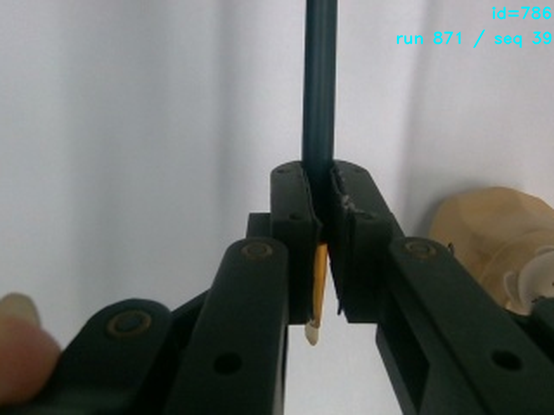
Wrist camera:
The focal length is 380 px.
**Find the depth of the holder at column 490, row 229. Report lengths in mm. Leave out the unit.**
170

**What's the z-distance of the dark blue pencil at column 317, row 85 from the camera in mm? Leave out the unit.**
87

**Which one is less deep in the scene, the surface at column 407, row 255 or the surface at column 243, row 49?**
surface at column 407, row 255

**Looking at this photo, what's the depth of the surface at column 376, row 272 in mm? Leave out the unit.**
78

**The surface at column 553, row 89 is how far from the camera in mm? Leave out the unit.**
198

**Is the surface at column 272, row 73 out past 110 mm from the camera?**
Yes

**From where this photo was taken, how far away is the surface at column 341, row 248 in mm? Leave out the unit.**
81

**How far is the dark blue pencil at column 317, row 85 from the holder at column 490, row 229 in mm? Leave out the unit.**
128

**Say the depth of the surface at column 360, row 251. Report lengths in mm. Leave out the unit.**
76

